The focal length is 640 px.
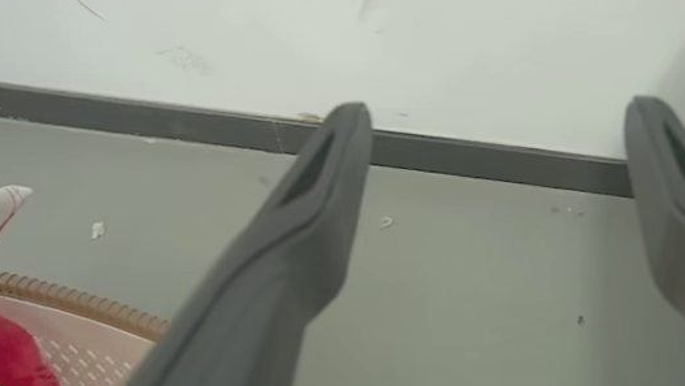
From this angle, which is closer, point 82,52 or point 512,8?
point 512,8

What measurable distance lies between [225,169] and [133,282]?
0.127 meters

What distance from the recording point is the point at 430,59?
1.615ft

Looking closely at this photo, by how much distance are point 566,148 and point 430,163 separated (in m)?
0.124

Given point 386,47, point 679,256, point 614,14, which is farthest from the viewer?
point 386,47

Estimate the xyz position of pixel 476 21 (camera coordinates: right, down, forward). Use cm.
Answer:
(9.6, -12.4, 45.0)

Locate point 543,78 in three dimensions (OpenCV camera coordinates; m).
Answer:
(0.153, -0.087, 0.472)

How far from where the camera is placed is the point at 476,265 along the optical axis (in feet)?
1.765

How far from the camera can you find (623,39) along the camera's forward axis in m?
0.421

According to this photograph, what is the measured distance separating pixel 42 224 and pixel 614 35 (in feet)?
1.668

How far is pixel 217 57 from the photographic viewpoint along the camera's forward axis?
565mm

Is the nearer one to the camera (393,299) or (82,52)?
(393,299)

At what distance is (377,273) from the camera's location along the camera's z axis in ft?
1.794

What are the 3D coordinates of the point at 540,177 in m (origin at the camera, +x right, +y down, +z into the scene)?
(0.175, -0.013, 0.560)

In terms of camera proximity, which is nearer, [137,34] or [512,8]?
[512,8]

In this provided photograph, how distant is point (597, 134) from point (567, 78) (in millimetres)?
67

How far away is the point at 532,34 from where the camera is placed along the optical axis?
44.3 centimetres

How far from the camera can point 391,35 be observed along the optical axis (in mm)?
486

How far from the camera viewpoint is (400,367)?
498 mm

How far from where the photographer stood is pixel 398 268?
1.795 feet

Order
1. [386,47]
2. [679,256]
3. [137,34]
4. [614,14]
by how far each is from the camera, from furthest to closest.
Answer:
[137,34], [386,47], [614,14], [679,256]

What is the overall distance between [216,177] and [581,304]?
34.5cm

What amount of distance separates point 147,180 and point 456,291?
0.306m
